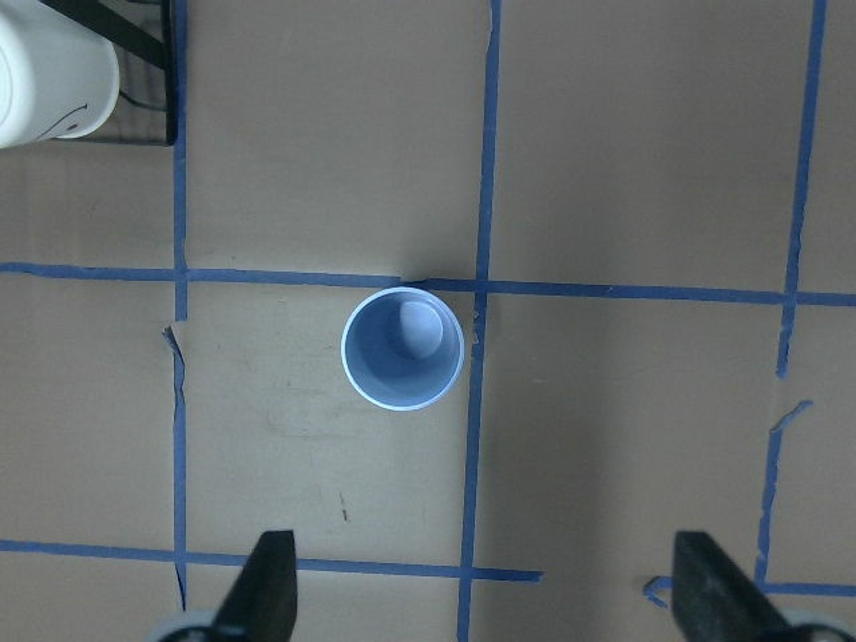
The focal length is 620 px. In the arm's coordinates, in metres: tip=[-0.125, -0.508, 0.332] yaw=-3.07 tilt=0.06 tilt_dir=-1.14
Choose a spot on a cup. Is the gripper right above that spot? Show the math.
Cup: at (403, 337)
Where the gripper would land: (460, 371)
Error right in the picture ≈ -0.045 m
Error up in the picture ≈ 0.029 m
Picture right, in the arm's axes = (cos(yaw), sin(yaw)) = (cos(-3.07), sin(-3.07)) = (-0.997, -0.072)
Picture up, in the arm's axes = (-sin(yaw), cos(yaw)) = (0.072, -0.997)
Move = error right × picture right + error up × picture up = -0.045 × (-0.997, -0.072) + 0.029 × (0.072, -0.997) = (0.047, -0.026) m
Target = tip + move = (-0.125, -0.508) + (0.047, -0.026) = (-0.078, -0.534) m
Length of the move = √(0.047² + (-0.026)²) = 0.054 m
Lined up (within 0.02 m)? 0.054 ≥ 0.02, so no
